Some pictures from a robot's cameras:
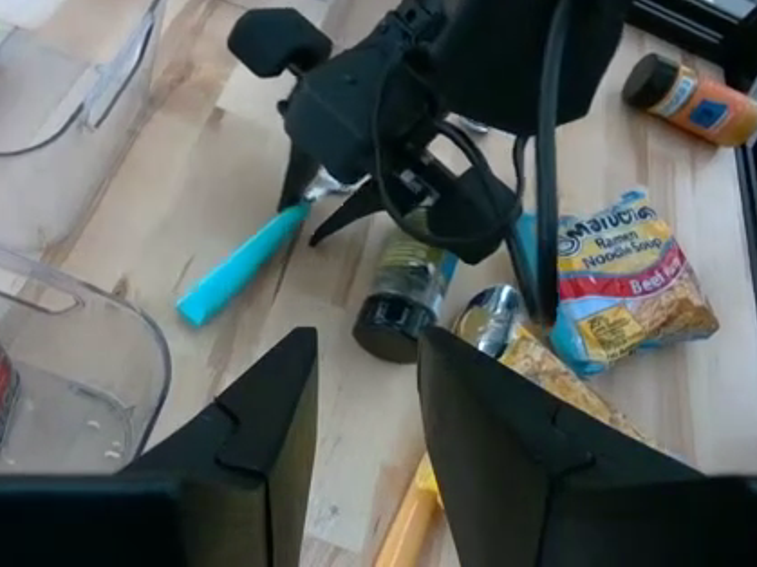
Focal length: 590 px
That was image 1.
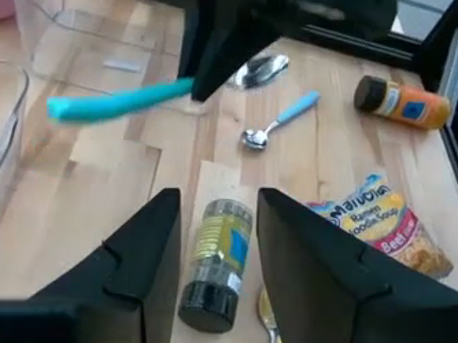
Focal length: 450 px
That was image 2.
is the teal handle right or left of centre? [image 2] right
